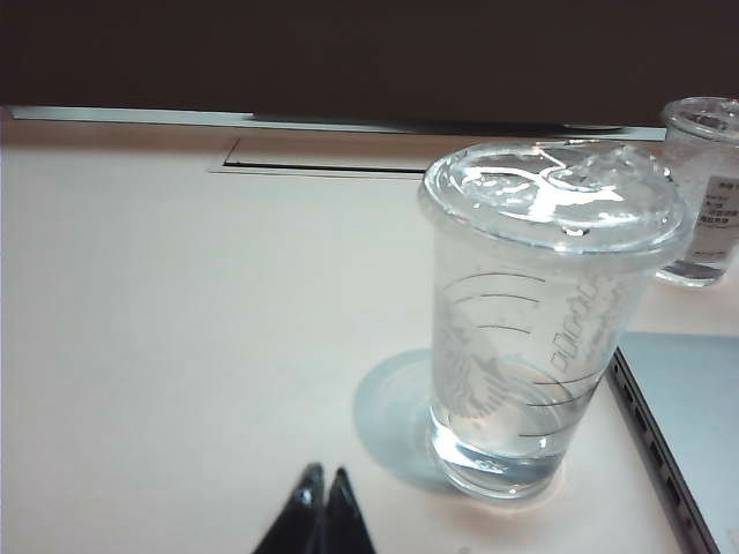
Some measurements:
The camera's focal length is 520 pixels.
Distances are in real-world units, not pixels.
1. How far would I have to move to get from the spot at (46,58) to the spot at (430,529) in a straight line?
71.5cm
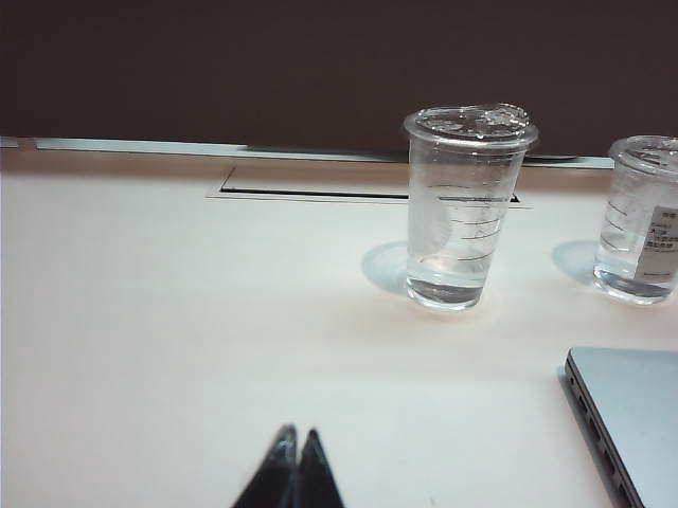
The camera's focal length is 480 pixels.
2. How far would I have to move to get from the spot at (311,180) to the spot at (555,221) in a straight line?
31.2cm
